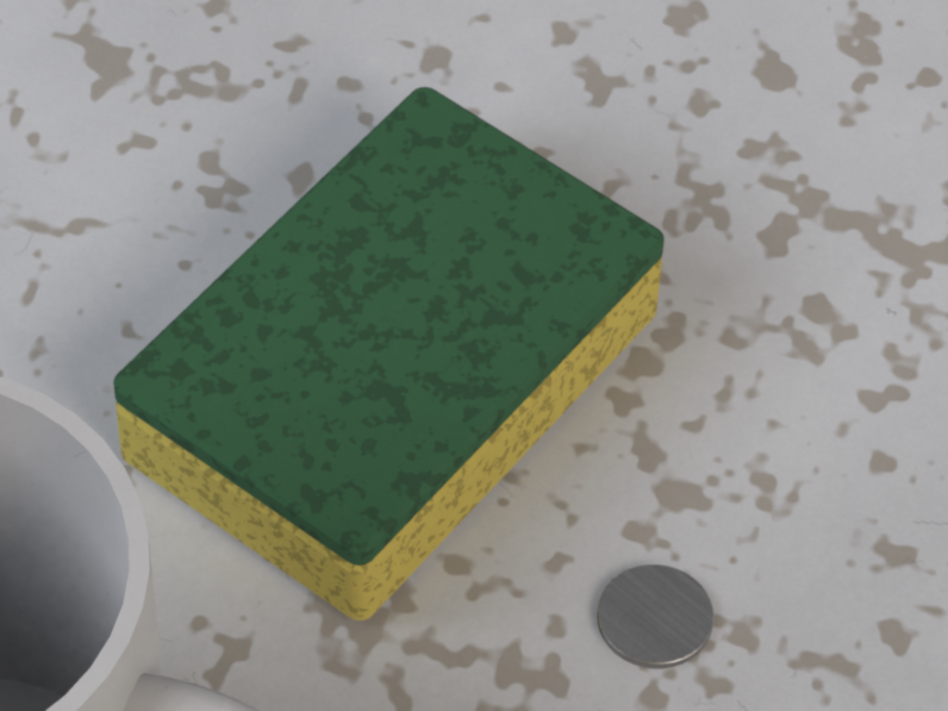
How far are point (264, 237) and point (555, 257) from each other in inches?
2.11

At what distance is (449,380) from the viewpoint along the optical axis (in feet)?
2.062

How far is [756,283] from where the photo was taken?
674mm

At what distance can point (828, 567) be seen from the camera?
637 millimetres

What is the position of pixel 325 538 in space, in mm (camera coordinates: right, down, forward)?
(-26, 32, 611)

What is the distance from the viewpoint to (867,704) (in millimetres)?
621

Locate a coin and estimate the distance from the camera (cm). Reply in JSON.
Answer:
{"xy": [655, 617], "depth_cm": 62.8}

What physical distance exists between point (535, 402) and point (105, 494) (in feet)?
0.392

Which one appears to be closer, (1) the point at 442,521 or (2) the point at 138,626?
(2) the point at 138,626

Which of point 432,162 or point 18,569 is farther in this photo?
point 432,162

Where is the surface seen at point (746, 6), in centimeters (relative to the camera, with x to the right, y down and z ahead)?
(5.5, -7.1, 71.5)

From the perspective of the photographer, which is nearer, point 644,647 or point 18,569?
point 18,569

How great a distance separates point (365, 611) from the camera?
24.58 inches

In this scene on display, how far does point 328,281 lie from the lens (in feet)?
2.102

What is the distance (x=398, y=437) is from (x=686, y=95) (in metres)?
0.117

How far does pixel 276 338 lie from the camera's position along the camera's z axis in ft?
2.077

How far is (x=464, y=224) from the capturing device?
0.649 meters

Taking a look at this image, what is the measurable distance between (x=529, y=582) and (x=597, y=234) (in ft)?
0.216
